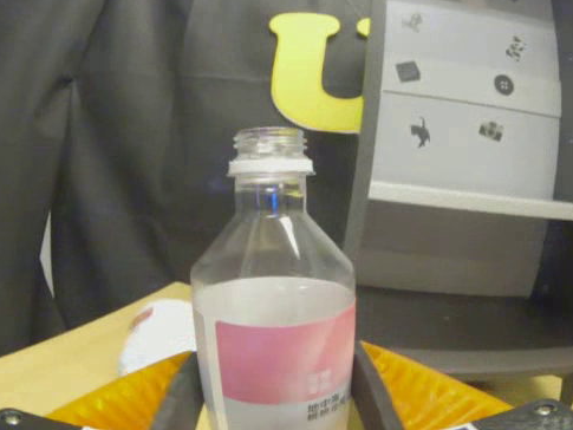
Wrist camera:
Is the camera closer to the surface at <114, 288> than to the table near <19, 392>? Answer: No
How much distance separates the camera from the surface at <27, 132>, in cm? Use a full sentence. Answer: The surface at <27, 132> sits 82.9 cm from the camera.
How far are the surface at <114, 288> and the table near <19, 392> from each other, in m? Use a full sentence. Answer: Between the surface at <114, 288> and the table near <19, 392>, the distance is 0.710 m.
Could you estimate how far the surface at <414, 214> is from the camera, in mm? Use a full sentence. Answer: The surface at <414, 214> has a depth from the camera of 633 mm.
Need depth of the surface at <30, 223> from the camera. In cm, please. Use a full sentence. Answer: The surface at <30, 223> is at a depth of 88.6 cm.
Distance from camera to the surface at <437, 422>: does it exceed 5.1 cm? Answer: Yes
